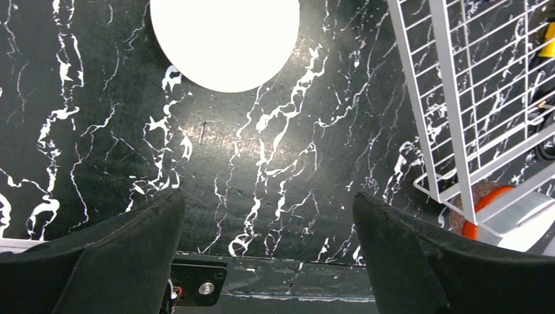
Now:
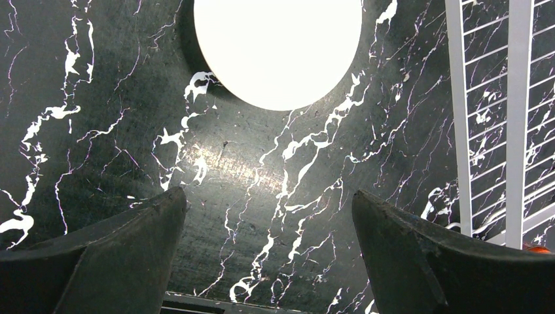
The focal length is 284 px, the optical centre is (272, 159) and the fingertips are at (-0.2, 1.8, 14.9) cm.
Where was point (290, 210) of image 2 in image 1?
[270, 174]
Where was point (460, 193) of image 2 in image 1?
[422, 146]
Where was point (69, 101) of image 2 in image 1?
[69, 104]
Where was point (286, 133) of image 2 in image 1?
[256, 108]
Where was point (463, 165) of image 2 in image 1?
[419, 120]
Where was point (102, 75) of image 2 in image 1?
[91, 79]
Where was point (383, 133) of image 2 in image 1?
[347, 98]
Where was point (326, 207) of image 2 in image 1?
[303, 168]
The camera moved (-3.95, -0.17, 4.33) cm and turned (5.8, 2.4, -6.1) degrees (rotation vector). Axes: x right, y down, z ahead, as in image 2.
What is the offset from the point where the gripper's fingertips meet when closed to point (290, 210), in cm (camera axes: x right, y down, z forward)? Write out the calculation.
Same point in image 1: (270, 174)
Lens distortion: small
Corrected for the turn = (270, 174) rotated by (-5.8, -2.4, 6.1) degrees = (255, 202)
Shift in x = 255 - 290 = -35 px
Pixels from centre = 255 - 272 = -17 px
Depth = (focal length * move right - pixels from centre * move ahead) / shift = (284 * (-3.95) - (-17) * 4.33) / (-35) = (-1121.8 - (-73.61)) / (-35) = -1048.19 / (-35) = 29.9 cm
Right of the camera = (x - centre x) * depth / focal length = (290 - 272) * 29.9 / 284 = 1.9 cm
Down from the camera = (y - centre y) * depth / focal length = (210 - 159) * 29.9 / 284 = 5.4 cm
From the fingertips = (right, down, depth) - fingertips = (1.9, 5.4, 29.9) - (-0.2, 1.8, 14.9) = (2.1, 3.6, 15.0) cm
Would the fingertips close on that exact spot? no
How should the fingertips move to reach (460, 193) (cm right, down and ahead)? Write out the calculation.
Same point in image 1: (422, 146)
Lens distortion: small
Corrected for the turn = (422, 146) rotated by (-5.8, -2.4, 6.1) degrees = (407, 190)
Shift in x = 407 - 460 = -53 px
Pixels from centre = 407 - 272 = 135 px
Depth = (focal length * move right - pixels from centre * move ahead) / shift = (284 * (-3.95) - 135 * 4.33) / (-53) = (-1121.8 - 584.55) / (-53) = -1706.35 / (-53) = 32.2 cm
Right of the camera: about 21.6 cm
Down from the camera: about 3.9 cm
From the fingertips = (right, down, depth) - fingertips = (21.6, 3.9, 32.2) - (-0.2, 1.8, 14.9) = (21.8, 2.1, 17.3) cm
Would the fingertips close on that exact spot? no
